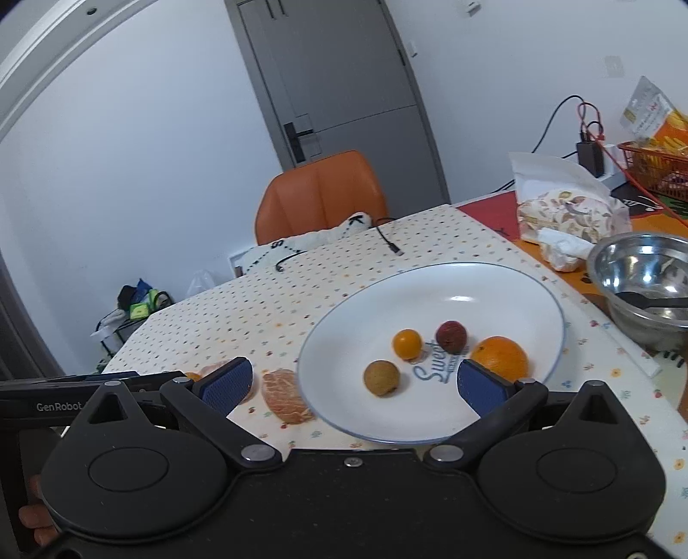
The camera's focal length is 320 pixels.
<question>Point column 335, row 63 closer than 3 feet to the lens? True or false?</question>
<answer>False.</answer>
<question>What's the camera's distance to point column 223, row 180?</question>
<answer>I'd say 6 feet.</answer>
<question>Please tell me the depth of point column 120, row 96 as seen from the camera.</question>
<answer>About 4 feet from the camera.</answer>
